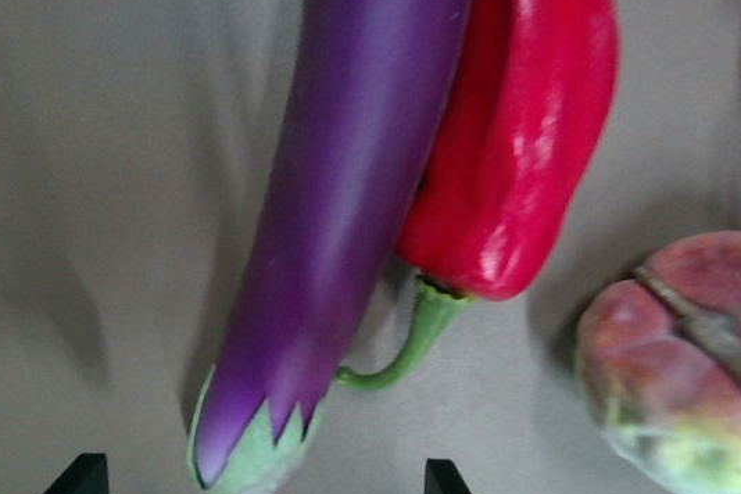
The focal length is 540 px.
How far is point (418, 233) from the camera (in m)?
0.14
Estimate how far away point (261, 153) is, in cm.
16.6
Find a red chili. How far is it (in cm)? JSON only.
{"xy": [533, 92], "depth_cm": 12.0}
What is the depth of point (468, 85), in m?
0.13
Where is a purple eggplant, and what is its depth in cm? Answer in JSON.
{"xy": [385, 9], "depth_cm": 12.1}
